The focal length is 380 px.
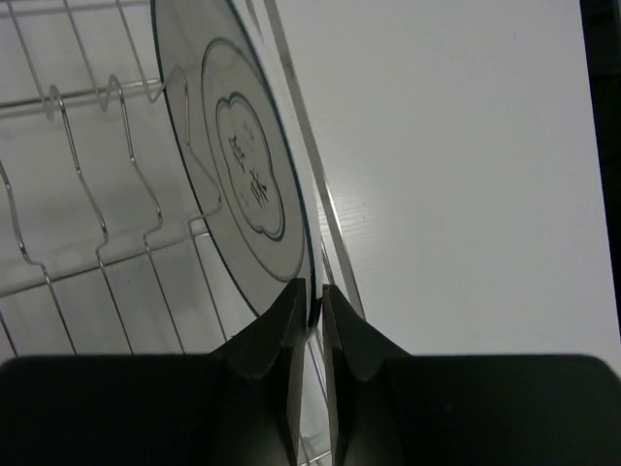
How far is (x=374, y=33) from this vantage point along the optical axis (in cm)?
33.8

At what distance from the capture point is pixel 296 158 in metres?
0.128

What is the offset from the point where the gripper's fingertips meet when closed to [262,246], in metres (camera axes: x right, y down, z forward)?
(-0.023, -0.018, 0.028)

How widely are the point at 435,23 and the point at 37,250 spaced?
15.05 inches

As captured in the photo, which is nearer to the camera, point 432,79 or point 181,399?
point 181,399

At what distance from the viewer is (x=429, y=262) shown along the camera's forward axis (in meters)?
0.355

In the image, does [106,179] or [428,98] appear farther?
[428,98]

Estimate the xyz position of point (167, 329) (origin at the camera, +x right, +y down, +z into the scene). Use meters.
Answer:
(-0.110, 0.067, 0.278)

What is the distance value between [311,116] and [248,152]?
0.179 meters

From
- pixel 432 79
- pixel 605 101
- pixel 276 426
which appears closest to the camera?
pixel 276 426

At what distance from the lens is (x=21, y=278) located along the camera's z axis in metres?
0.248

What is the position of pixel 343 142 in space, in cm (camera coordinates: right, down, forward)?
(2.2, -8.2, 32.7)

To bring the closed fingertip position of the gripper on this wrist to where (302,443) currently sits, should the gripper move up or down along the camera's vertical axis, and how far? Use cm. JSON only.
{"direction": "down", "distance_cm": 14.6}

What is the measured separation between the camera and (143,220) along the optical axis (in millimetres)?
273

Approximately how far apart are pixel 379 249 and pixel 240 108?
8.56 inches

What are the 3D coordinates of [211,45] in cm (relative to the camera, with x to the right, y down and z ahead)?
(-4.3, -7.7, 15.1)

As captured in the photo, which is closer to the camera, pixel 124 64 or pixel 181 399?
pixel 181 399

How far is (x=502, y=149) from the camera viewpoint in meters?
0.386

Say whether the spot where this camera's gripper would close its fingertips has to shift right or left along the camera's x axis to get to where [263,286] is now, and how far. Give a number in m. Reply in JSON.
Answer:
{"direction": "left", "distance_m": 0.024}

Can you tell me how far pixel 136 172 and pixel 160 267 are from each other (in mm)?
70

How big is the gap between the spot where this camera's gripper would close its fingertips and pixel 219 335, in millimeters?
167

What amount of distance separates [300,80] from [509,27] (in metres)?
0.243

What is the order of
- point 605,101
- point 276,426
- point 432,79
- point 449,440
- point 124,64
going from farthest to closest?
point 605,101
point 432,79
point 124,64
point 276,426
point 449,440

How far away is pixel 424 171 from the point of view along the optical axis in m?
0.354

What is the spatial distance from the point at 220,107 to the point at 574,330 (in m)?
0.447

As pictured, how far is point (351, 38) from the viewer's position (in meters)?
0.331

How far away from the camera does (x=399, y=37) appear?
0.347 meters
